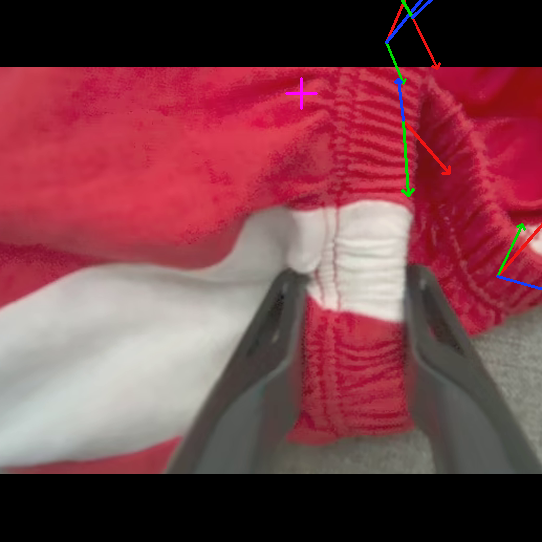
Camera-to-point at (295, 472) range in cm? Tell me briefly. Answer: Estimated at 10.6 centimetres.
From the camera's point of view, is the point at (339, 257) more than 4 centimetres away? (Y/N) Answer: Y
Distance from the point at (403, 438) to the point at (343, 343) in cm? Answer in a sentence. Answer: It's about 2.6 centimetres.
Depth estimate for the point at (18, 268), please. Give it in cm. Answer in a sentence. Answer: The point at (18, 268) sits about 10.8 centimetres away.
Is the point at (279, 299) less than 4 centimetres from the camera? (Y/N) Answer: N
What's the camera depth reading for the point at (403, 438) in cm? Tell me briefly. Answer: Close to 10.3 centimetres.
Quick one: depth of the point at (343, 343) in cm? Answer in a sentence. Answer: The depth is 9.3 centimetres.
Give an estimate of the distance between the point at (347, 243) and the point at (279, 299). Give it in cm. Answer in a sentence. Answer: It's about 1.6 centimetres.
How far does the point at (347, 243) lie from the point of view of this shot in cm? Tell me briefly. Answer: 9.3 centimetres, roughly.
